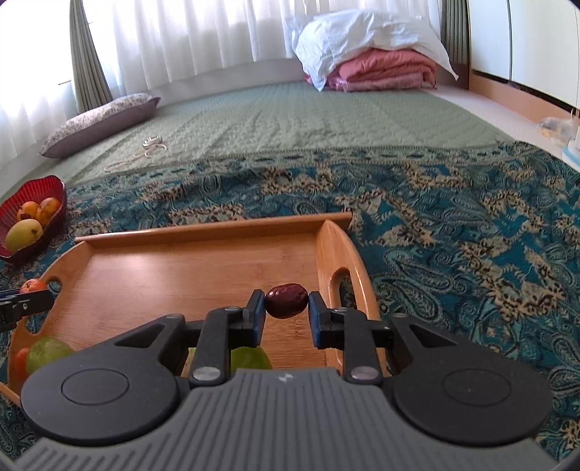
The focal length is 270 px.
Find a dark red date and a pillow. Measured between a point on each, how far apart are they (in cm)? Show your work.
Dark red date: pixel (285, 301), depth ≈ 12.5 cm
Pillow: pixel (333, 38), depth ≈ 95.4 cm
Difference across the image ≈ 89.8 cm
Depth difference = 95.4 − 12.5 = 82.9 cm
Total distance = √(difference across the image² + depth difference²) = √(89.8² + 82.9²) = 122.2 cm
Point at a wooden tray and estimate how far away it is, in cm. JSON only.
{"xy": [119, 280], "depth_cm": 26.3}
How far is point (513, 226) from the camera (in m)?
0.261
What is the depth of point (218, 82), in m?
1.371
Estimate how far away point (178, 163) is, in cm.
52.3
